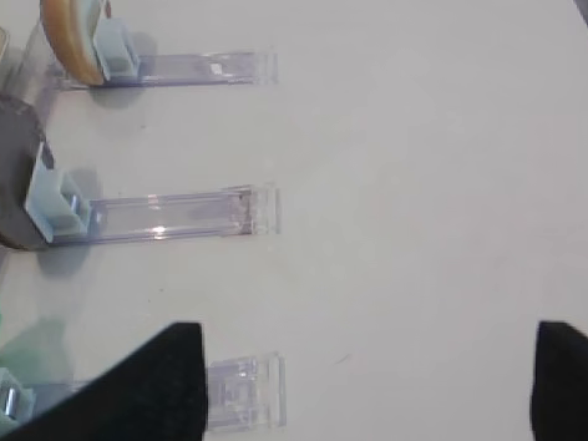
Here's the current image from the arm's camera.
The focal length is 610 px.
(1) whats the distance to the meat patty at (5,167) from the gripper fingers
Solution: 294 millimetres
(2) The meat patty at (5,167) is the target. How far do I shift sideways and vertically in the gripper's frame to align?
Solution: 196 millimetres left, 20 millimetres down
